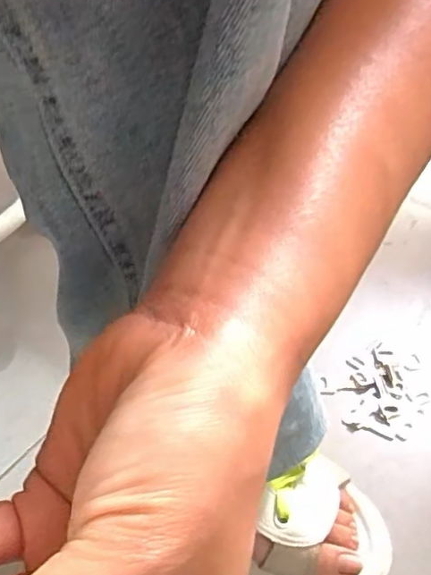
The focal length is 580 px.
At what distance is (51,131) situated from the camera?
19.9 cm

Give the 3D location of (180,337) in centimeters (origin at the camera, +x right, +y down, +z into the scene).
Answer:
(-0.8, 1.2, 13.4)

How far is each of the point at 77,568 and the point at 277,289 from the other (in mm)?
77

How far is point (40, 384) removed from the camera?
0.475 meters

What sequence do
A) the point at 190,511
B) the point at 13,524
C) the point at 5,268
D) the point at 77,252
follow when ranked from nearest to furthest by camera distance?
the point at 190,511, the point at 13,524, the point at 77,252, the point at 5,268

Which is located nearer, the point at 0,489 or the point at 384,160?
the point at 384,160

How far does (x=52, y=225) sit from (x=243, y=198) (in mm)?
95

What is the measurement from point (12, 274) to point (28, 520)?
468 mm

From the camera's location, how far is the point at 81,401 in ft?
0.478

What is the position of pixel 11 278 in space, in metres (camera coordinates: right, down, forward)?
(-0.203, -0.007, 0.573)

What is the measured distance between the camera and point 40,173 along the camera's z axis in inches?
8.41

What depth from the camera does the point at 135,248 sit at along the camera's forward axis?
242 millimetres

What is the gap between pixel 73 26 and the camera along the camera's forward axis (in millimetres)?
171

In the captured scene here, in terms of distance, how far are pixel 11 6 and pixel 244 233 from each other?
0.295 ft

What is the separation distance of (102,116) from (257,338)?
0.321 feet

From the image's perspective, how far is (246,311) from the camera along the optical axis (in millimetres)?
138

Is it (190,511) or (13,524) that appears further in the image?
(13,524)

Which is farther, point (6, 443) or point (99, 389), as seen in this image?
point (6, 443)

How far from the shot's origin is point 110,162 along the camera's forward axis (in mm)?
207

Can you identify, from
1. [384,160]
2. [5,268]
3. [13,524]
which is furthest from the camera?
[5,268]

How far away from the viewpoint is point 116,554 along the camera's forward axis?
10.1cm

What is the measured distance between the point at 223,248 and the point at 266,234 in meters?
0.011

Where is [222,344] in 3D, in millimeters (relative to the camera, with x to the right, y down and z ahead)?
(1, 13, 131)
